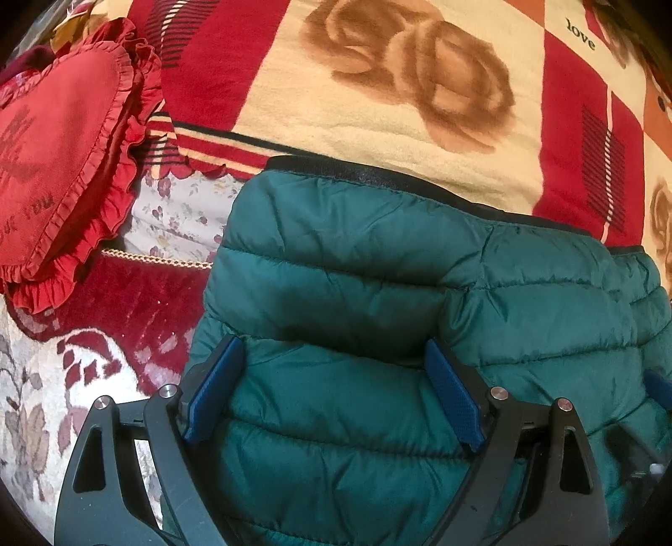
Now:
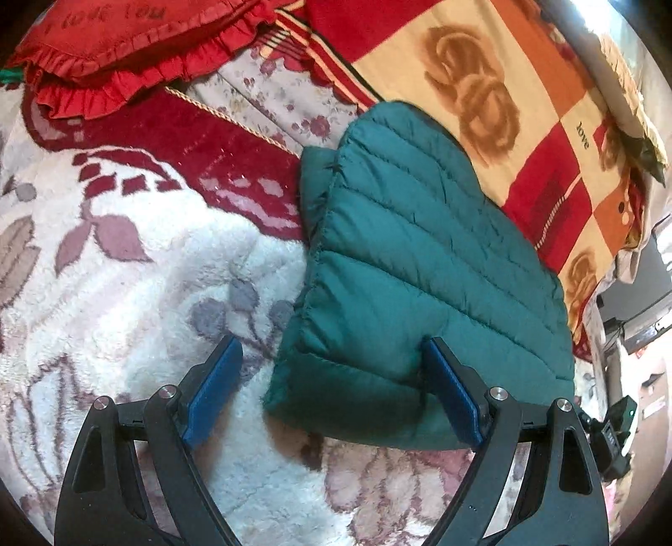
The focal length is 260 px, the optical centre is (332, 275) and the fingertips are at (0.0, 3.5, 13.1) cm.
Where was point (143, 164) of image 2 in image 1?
[96, 346]
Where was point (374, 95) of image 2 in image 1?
[276, 149]
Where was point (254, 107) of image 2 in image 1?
[175, 235]
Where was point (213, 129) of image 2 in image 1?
[146, 281]
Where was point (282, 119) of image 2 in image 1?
[203, 237]
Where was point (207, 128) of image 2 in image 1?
[141, 282]
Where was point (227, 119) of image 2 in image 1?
[158, 260]
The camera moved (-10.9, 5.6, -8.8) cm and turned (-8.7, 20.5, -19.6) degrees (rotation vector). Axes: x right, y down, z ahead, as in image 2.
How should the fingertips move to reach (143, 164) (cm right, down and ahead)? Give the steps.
In image 1: (96, 346)
Lens distortion: too large to triangulate
Depth by eye ≈ 15.9 cm
Right of the camera ≈ -15.9 cm
Down from the camera ≈ -9.3 cm
From the fingertips = (right, down, depth) - fingertips = (-15.9, -9.3, 15.9) - (0.0, 3.5, 13.1) = (-15.9, -12.8, 2.8) cm
Between the fingers? no
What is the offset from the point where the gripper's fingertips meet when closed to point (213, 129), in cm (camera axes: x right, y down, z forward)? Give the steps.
In image 1: (146, 281)
Lens distortion: too large to triangulate
Depth by eye ≈ 21.4 cm
Right of the camera ≈ -12.1 cm
Down from the camera ≈ -14.8 cm
From the fingertips = (right, down, depth) - fingertips = (-12.1, -14.8, 21.4) - (0.0, 3.5, 13.1) = (-12.1, -18.3, 8.3) cm
Between the fingers? no
